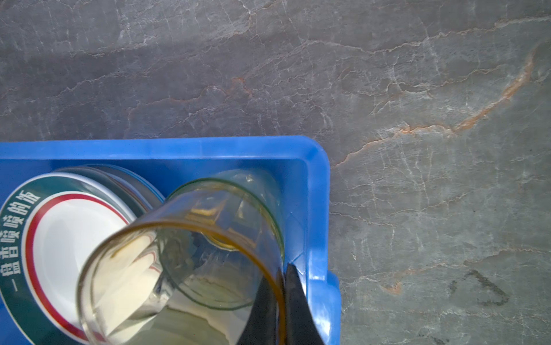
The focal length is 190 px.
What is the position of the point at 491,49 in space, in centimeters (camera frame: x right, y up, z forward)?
(18.2, 9.3, 16.5)

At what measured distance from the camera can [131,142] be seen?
12.0cm

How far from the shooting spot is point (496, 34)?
0.536 feet

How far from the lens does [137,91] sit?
22.8 centimetres

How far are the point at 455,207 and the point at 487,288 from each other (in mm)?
79

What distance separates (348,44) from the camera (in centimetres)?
18.4

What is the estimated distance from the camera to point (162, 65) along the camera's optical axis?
0.22 metres

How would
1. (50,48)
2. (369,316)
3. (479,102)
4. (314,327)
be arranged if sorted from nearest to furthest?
(314,327)
(479,102)
(369,316)
(50,48)

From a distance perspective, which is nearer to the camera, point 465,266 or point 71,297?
point 465,266

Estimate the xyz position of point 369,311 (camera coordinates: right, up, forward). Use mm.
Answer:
(96, -144, 205)

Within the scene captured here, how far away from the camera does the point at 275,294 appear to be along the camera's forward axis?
7.4 cm

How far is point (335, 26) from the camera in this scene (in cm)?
18.4

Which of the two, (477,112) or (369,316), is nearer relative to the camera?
(477,112)

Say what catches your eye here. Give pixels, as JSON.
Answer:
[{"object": "amber cup", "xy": [125, 283]}, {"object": "green cup", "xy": [256, 194]}]

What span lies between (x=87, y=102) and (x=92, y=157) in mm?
178

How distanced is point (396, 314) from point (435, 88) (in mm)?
211

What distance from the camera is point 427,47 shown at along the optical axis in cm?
17.3

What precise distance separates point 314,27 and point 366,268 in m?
0.23
